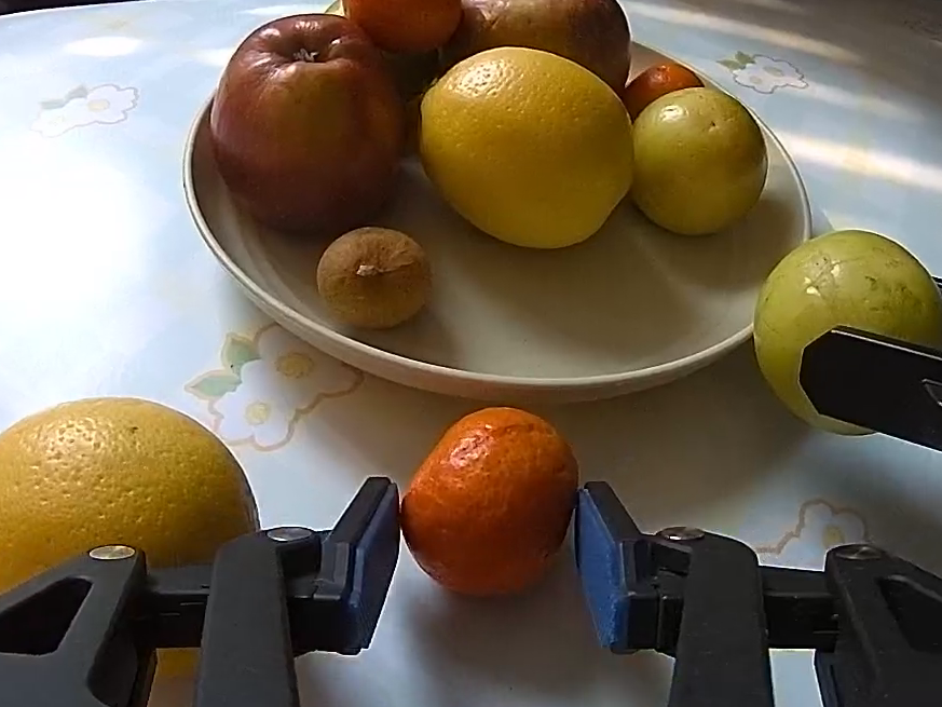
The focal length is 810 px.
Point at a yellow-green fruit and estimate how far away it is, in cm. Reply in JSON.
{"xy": [698, 139], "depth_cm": 23.2}
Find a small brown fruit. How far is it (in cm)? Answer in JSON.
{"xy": [374, 275], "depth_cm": 20.0}
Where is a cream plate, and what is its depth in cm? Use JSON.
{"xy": [626, 310], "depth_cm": 23.2}
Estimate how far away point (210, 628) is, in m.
0.079
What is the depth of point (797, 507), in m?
0.195
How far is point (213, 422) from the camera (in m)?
0.194
